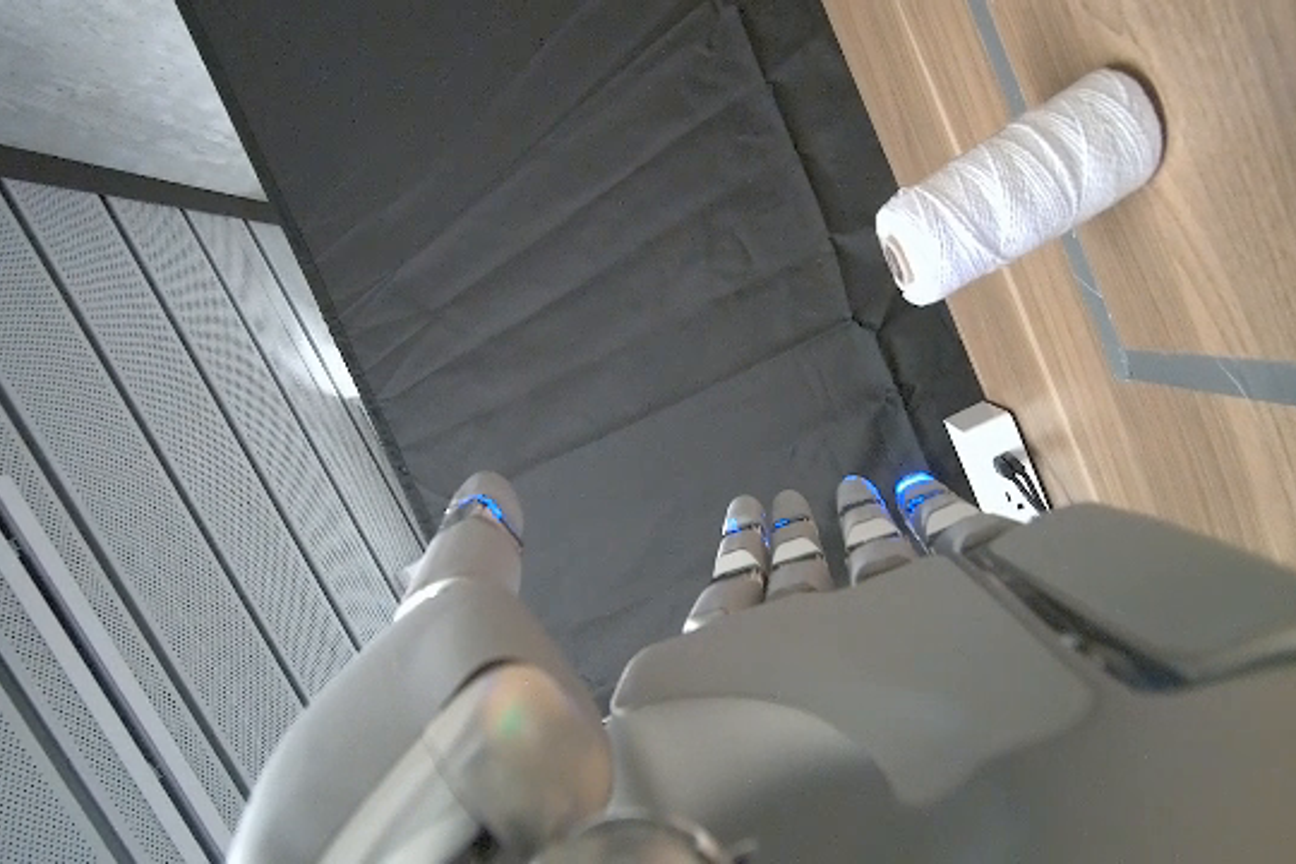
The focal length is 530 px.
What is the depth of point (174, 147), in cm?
146.9
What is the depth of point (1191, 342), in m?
0.246
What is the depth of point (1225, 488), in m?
0.267
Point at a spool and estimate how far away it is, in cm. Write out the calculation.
Pixel: (1018, 178)
Opposite edges: (991, 139), (1053, 239)
Size in pixels = sqrt((1053 - 991)^2 + (239 - 139)^2) = 118 px
Real size ≈ 4.8 cm
Distance from the camera = focal length * real size / size in pixels = 530 * 4.8 / 118 = 21.6 cm
